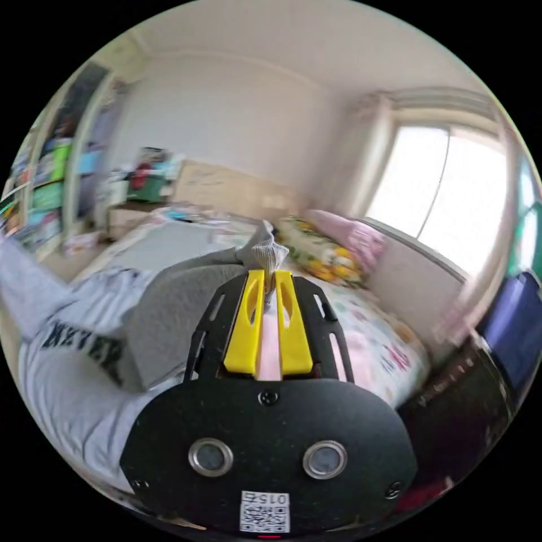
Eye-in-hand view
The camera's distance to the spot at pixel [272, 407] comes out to 1.6in.
